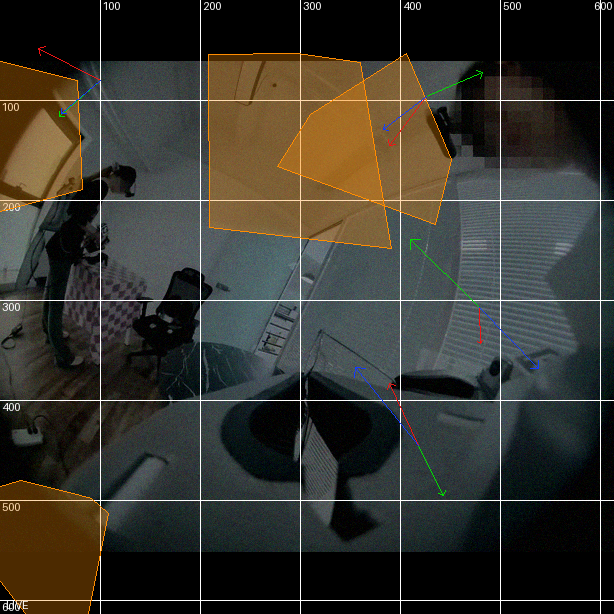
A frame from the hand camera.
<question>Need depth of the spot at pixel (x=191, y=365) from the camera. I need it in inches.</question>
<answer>23.2</answer>
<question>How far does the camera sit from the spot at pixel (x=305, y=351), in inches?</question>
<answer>46.4</answer>
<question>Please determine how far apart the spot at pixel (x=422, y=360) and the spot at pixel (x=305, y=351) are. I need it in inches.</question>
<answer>34.1</answer>
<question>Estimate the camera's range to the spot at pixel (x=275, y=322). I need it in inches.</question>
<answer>93.9</answer>
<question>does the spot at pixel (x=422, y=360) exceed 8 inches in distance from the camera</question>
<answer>yep</answer>
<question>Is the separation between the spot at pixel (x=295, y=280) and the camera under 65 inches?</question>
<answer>nope</answer>
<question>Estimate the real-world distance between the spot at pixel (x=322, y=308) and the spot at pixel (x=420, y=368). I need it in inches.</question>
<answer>33.3</answer>
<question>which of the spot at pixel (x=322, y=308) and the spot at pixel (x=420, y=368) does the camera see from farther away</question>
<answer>spot at pixel (x=322, y=308)</answer>
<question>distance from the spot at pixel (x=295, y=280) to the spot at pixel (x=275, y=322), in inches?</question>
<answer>31.0</answer>
